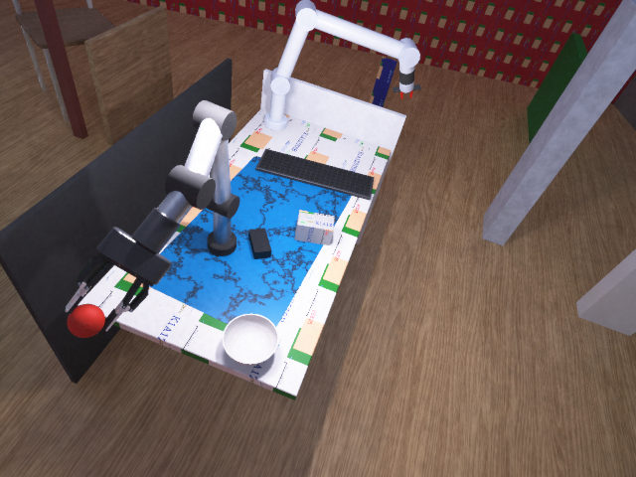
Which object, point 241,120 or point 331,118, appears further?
point 241,120

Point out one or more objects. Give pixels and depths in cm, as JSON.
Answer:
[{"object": "keyboard", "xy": [316, 174], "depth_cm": 154.0}, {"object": "box", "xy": [314, 228], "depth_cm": 127.5}, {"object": "block", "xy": [259, 243], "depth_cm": 124.0}, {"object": "bowl", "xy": [250, 339], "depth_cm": 105.6}]

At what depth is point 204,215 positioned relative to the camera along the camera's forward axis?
132.5cm

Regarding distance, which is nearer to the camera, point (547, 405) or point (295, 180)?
point (295, 180)

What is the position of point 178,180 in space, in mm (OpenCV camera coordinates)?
(-263, -109, 779)

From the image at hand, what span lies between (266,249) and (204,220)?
24.1cm

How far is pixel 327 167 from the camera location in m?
1.580

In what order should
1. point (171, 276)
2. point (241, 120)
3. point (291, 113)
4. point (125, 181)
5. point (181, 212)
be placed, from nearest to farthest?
point (181, 212) < point (171, 276) < point (125, 181) < point (291, 113) < point (241, 120)

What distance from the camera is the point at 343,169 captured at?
1594 mm

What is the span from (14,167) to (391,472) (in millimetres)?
2293

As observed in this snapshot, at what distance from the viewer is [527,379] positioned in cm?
182.5

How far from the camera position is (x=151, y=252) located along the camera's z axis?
78.2 cm

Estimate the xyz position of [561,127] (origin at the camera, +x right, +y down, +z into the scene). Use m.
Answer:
(1.097, -0.498, 1.862)

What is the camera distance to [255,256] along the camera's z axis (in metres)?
1.230

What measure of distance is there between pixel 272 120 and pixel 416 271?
1055mm

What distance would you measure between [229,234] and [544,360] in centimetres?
158.9

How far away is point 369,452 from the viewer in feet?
4.926

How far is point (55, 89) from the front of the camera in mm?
2334
